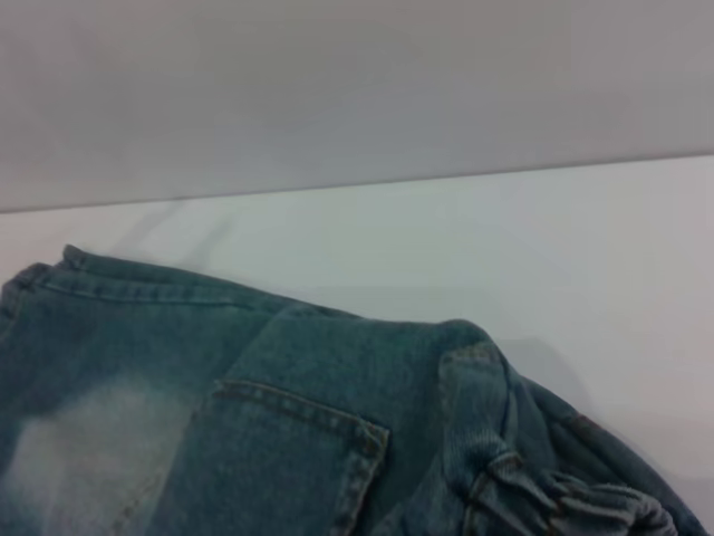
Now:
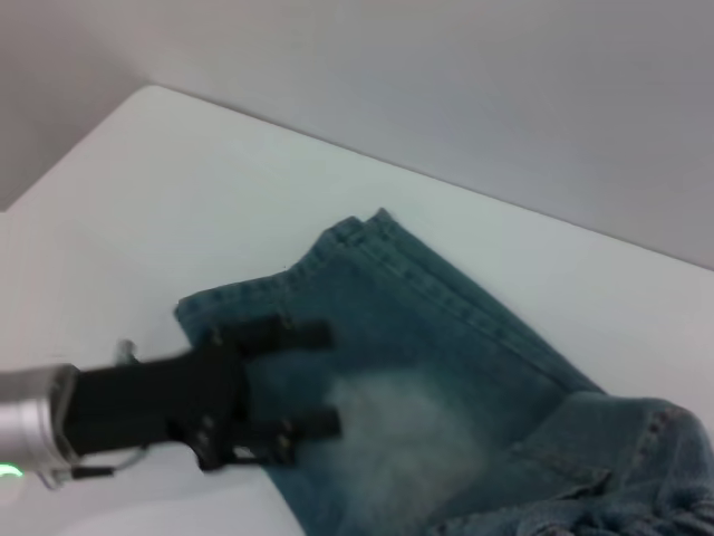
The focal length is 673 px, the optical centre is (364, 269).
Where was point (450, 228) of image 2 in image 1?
[140, 230]
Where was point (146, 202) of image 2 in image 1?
out of view
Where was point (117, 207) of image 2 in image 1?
out of view
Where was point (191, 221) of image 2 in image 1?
out of view
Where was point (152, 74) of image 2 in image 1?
out of view
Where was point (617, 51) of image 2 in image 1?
out of view
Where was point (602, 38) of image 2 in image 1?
out of view
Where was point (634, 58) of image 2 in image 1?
out of view
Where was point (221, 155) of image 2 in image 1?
out of view
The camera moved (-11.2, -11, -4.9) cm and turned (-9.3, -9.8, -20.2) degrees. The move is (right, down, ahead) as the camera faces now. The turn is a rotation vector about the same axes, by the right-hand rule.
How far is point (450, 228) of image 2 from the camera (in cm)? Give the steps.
Same point in image 1: (140, 230)
Lens distortion: small
Corrected for the turn = (140, 230) rotated by (9.3, 9.8, 20.2) degrees = (301, 69)
Shift in y = 69 − 228 = -159 px
Pixels from centre = 69 − 269 = -200 px
Depth = (focal length × move down − pixels from centre × move ahead) / shift = (673 × (-11) − (-200) × (-4.9)) / (-159) = (-7403 − 980) / (-159) = -8383 / (-159) = 52.7 cm
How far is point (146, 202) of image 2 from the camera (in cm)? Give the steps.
Same point in image 1: out of view, so can't triangulate
Estimated depth ≈ 69.8 cm
